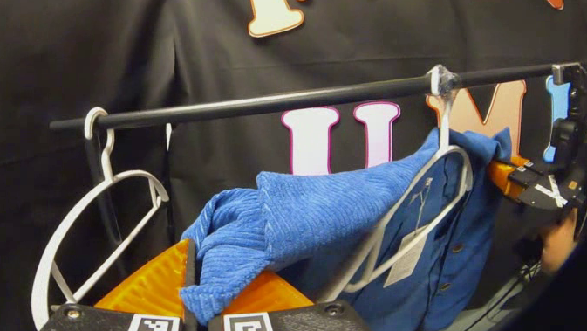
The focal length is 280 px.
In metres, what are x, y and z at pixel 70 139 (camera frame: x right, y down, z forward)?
(-0.348, -0.033, 0.336)

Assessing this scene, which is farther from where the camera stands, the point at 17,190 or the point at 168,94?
the point at 168,94

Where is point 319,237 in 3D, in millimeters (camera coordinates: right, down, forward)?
(15, 41, 138)

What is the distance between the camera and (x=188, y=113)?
0.229 metres

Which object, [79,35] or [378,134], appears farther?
[378,134]

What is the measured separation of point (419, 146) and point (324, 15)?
46.2 cm

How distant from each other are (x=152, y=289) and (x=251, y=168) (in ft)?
2.244

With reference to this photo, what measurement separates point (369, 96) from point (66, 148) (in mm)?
433

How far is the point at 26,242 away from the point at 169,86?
560 mm

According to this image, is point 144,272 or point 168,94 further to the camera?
point 168,94

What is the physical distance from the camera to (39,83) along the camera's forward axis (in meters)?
0.267

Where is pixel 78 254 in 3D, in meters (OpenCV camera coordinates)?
(-0.372, 0.218, 0.386)

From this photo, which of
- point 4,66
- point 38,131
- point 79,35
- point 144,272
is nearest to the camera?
point 144,272

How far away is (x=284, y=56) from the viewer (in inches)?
27.47

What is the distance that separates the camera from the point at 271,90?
0.727m

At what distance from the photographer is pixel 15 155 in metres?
0.234

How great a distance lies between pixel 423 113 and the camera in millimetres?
662

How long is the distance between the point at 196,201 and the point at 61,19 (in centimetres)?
63.0

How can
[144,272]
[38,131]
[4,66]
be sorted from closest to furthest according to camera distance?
1. [144,272]
2. [4,66]
3. [38,131]

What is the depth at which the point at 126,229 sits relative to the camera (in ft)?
1.964

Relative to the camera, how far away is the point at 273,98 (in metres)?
0.234

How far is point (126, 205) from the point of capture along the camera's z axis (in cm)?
58.7

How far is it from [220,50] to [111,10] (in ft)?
1.130
